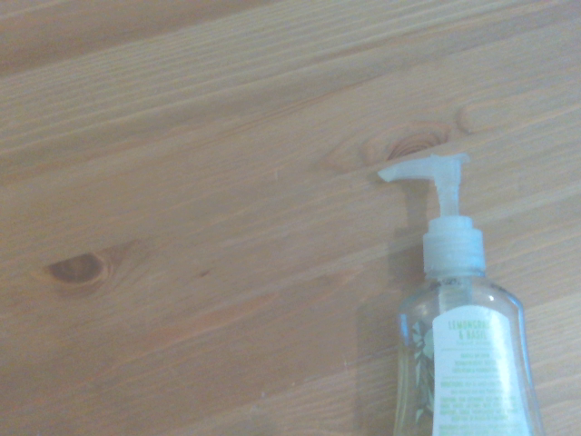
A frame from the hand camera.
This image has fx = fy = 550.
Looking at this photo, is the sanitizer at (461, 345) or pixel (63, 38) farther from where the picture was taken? Pixel (63, 38) is the farther one.
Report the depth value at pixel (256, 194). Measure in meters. Its depth is about 0.283 meters.
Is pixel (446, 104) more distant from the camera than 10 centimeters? Yes.
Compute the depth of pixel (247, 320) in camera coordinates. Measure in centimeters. Somewhere near 26.9 centimeters.
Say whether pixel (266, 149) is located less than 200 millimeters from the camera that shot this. No.
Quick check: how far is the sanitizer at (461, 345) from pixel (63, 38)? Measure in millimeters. 257 millimeters
